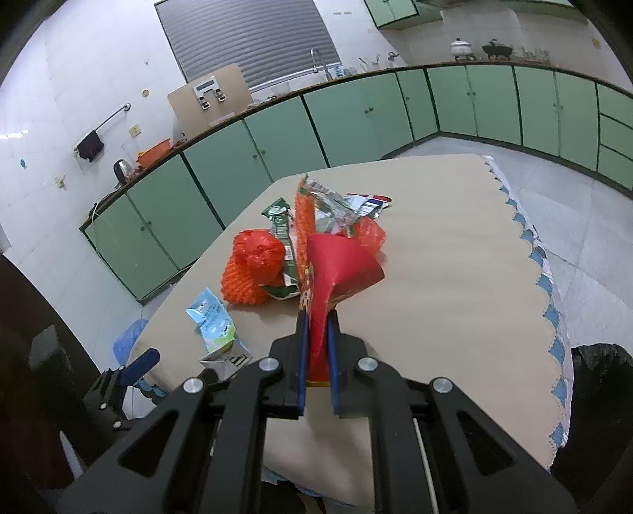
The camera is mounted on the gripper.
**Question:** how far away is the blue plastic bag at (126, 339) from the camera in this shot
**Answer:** 96.0 centimeters

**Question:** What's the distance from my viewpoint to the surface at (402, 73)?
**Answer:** 156.4 centimeters

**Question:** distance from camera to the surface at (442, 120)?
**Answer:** 189.1 centimeters

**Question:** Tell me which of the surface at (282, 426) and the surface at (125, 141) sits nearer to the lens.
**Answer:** The surface at (282, 426)

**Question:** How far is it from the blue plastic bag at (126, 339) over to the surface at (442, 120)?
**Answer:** 305.0 centimeters

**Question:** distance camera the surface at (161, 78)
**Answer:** 121.7 centimeters

